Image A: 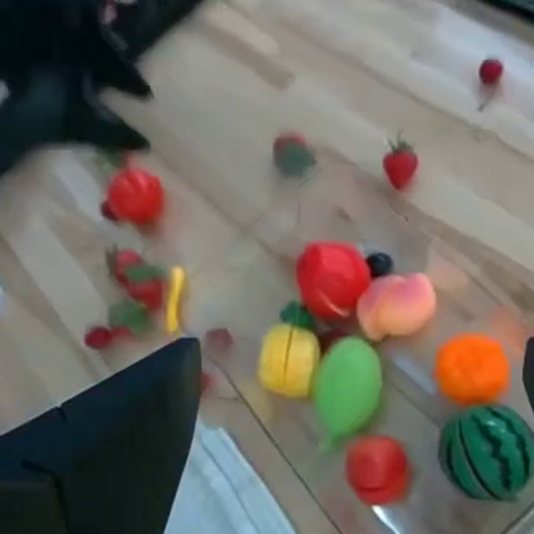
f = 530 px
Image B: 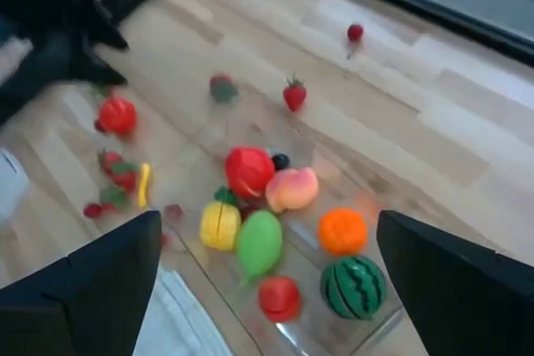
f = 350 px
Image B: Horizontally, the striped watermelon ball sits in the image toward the right.
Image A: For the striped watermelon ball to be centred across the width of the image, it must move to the left.
